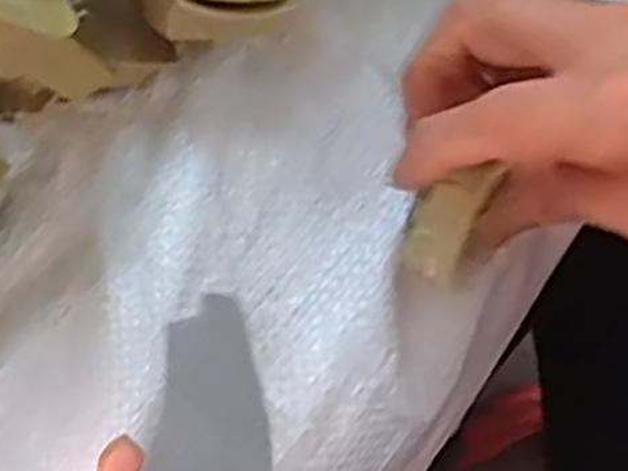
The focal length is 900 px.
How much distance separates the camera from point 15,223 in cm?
28.8

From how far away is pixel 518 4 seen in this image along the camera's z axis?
0.846 feet

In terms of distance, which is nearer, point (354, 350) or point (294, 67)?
point (354, 350)

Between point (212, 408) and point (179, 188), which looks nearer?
point (212, 408)

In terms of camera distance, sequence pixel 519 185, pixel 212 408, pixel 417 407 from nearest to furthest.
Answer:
1. pixel 212 408
2. pixel 519 185
3. pixel 417 407

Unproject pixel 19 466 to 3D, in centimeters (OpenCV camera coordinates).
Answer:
(-8.8, 6.9, 25.8)

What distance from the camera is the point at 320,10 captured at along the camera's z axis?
0.311 meters

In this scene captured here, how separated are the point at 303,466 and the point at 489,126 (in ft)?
0.364

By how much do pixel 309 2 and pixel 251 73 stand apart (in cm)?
3.2

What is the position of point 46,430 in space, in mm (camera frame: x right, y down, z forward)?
(-80, 59, 260)

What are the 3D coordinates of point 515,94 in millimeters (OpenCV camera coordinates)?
(50, -36, 241)

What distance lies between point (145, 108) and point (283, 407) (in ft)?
0.363

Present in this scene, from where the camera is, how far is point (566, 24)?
25.2cm

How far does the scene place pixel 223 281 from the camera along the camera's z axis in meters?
0.275

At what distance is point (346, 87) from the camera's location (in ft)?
1.005

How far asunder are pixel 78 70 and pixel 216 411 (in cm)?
11.5

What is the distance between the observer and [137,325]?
264 millimetres

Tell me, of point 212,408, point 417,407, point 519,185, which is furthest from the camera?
point 417,407

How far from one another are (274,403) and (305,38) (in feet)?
0.404

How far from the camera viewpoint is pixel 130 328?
264 millimetres

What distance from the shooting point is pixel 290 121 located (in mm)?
301

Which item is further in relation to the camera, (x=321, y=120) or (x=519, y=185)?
(x=321, y=120)

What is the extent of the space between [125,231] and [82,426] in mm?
62
